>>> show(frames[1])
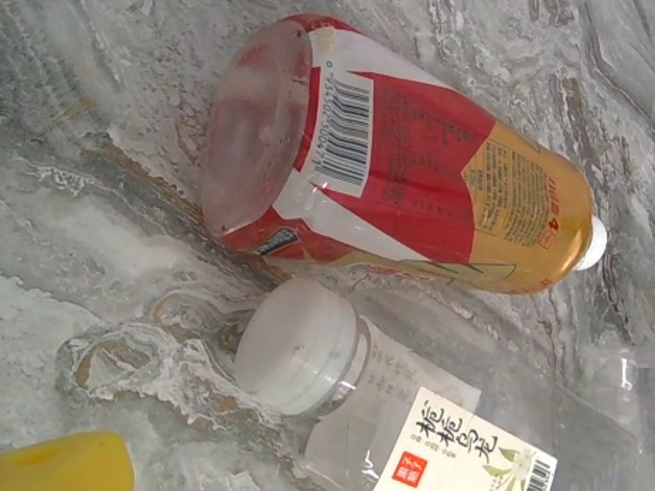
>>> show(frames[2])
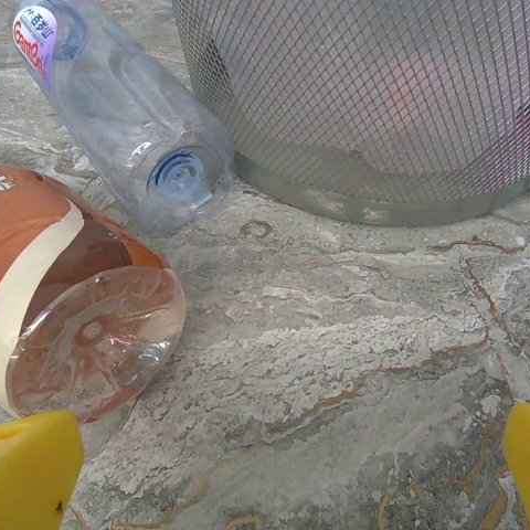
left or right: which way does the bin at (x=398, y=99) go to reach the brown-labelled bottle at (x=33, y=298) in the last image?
Left.
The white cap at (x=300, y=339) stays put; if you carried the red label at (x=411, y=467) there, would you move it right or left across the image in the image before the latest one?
Left.
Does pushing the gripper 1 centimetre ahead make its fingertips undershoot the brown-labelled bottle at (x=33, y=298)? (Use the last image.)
Yep.
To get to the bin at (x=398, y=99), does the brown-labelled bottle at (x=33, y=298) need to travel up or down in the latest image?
Up.
